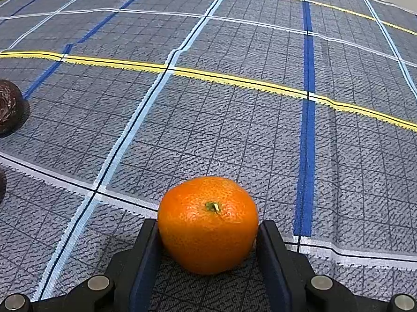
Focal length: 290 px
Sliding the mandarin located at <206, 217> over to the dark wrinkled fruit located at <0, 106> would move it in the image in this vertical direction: up.
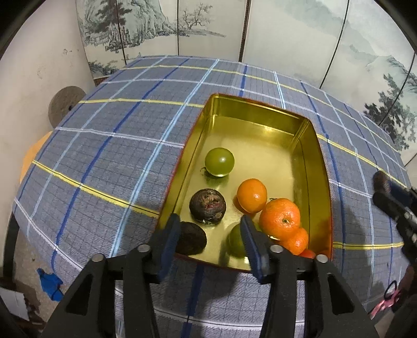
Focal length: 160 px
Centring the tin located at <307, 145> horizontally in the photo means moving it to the left.
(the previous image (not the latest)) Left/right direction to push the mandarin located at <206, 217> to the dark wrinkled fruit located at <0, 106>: left.
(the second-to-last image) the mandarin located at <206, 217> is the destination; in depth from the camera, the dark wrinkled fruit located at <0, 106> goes closer
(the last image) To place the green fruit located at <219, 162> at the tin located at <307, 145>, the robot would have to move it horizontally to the right in the image.
